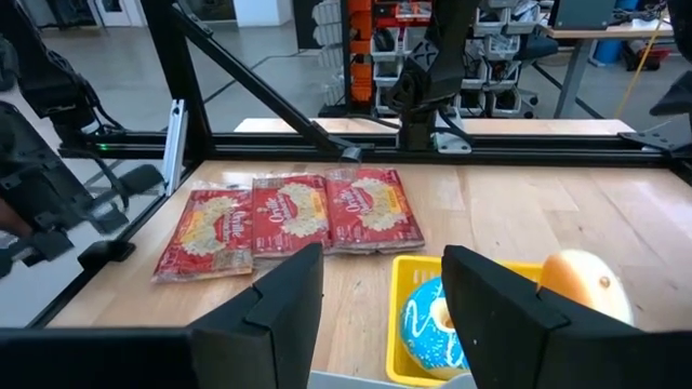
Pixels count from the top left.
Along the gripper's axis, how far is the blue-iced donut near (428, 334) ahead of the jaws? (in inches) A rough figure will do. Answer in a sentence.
In the gripper's forward direction, the gap from the tips to the blue-iced donut near (428, 334) measures 4 inches.
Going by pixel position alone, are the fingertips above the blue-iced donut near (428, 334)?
Yes.
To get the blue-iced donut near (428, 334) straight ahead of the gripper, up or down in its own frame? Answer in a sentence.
For pointing at the blue-iced donut near (428, 334), the required vertical shift in the gripper's frame is down.
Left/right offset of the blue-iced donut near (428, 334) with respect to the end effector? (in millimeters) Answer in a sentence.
The lateral offset of the blue-iced donut near (428, 334) from the gripper fingertips is 45 millimeters to the right.
